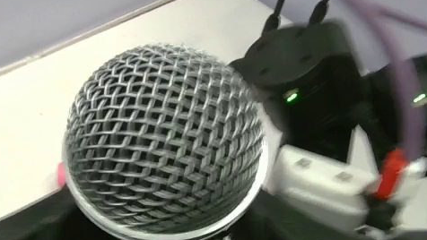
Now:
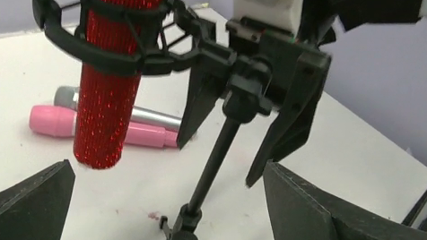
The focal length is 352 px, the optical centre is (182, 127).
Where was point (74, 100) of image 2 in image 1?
hidden
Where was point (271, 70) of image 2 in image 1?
hidden
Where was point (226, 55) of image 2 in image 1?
moved
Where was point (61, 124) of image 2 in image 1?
hidden
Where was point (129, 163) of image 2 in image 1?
hidden
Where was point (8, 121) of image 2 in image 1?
[35, 179]
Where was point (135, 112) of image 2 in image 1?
hidden
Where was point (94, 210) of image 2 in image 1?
out of view
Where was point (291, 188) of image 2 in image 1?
on the gripper
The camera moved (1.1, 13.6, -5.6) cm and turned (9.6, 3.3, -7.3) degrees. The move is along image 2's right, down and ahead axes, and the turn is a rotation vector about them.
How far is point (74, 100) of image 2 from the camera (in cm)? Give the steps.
In image 1: hidden, so can't triangulate
Estimated depth ≈ 53.9 cm
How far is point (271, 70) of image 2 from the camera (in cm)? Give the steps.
In image 1: hidden, so can't triangulate
Estimated depth ≈ 30.3 cm
